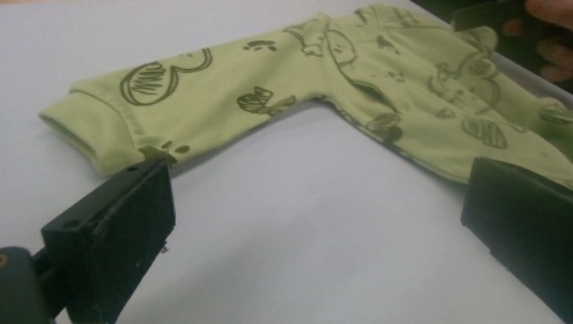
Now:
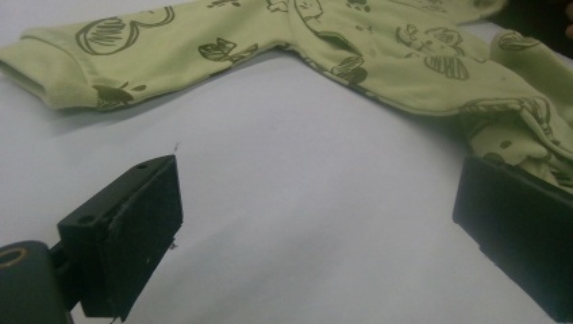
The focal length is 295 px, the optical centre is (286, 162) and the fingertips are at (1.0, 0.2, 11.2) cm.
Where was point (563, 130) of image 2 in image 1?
out of view
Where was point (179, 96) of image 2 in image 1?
[218, 154]
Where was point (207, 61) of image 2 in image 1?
[245, 113]
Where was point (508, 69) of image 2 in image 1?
[549, 143]
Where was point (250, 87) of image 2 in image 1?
[287, 143]
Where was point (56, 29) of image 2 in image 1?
[102, 80]
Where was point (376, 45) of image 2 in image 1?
[410, 97]
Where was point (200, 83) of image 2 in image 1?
[239, 139]
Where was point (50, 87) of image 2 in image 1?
[102, 154]
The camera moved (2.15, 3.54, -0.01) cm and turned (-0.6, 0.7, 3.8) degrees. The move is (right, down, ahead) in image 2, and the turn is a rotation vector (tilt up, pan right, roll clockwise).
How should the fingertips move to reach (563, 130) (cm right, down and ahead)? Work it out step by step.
In image 1: out of view, so can't triangulate
Estimated depth ≈ 16.3 cm
Right of the camera ≈ 15.5 cm
Down from the camera ≈ -1.8 cm
From the fingertips = (right, down, depth) - fingertips = (15.5, -1.8, 16.3) - (1.0, 0.2, 11.2) = (14.5, -2.0, 5.1) cm
Would closing now pinch that exact spot? no
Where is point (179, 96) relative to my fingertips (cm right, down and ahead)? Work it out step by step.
In image 1: (218, 154)
Lens distortion: small
Corrected for the turn = (218, 154) rotated by (0.6, -0.7, -3.8) degrees = (214, 156)
Disparity in y = 156 - 96 = 60 px
Pixels from centre = 156 - 162 = -6 px
Depth = (focal length * move down - pixels from centre * move ahead) / disparity = (295 * 3.54 - (-6) * (-0.01)) / 60 = (1044.3 - 0.06) / 60 = 1044.24 / 60 = 17.4 cm
Right of the camera = (x - centre x) * depth / focal length = (179 - 286) * 17.4 / 295 = -6.3 cm
Down from the camera = (y - centre y) * depth / focal length = (96 - 162) * 17.4 / 295 = -3.9 cm
From the fingertips = (right, down, depth) - fingertips = (-6.3, -3.9, 17.4) - (1.0, 0.2, 11.2) = (-7.3, -4.1, 6.2) cm
Would closing now pinch that exact spot? no
